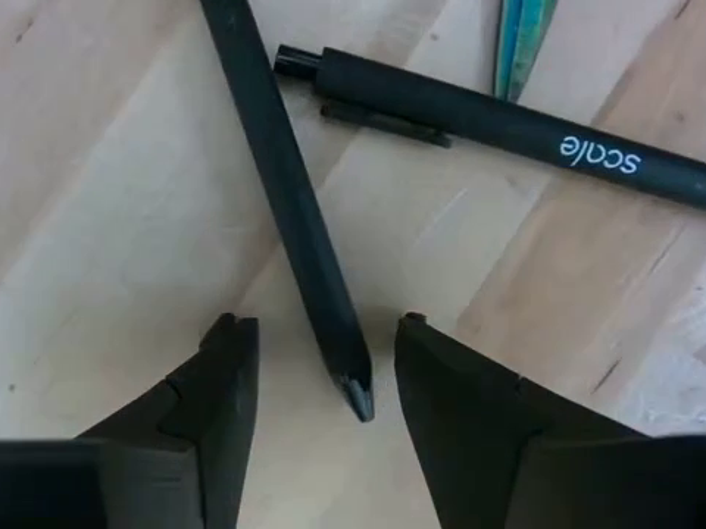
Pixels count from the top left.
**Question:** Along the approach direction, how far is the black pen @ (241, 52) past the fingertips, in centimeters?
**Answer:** 1.6

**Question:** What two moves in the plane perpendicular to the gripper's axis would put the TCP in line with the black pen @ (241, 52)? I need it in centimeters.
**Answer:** left 2.1, up 6.2

